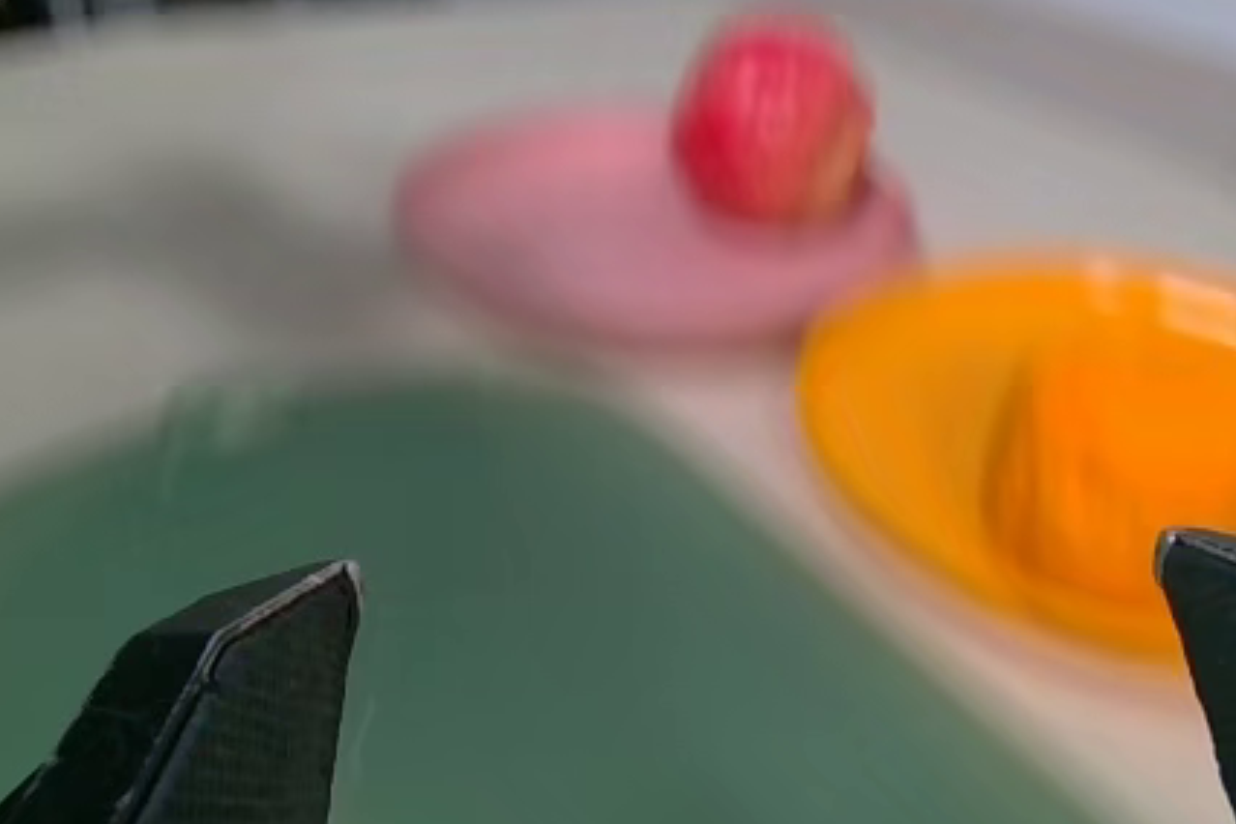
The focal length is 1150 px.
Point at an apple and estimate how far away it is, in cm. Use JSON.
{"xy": [773, 111], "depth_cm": 41.6}
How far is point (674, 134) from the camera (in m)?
0.427
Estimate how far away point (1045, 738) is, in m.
0.254
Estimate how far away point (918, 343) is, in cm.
38.0
